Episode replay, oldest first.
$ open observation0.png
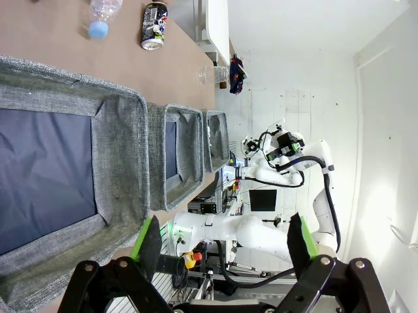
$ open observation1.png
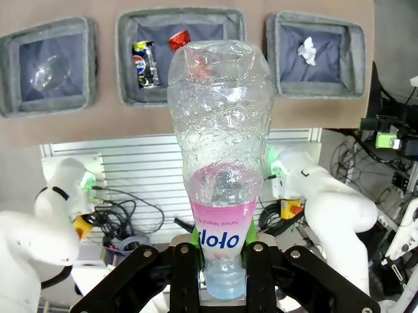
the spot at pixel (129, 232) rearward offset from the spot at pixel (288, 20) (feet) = 1.2
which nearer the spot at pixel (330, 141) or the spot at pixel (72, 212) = spot at pixel (72, 212)
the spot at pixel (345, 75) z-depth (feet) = 2.0
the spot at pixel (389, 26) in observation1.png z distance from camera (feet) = 4.8
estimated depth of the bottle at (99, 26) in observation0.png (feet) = 1.0
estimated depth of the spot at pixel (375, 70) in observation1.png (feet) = 4.1
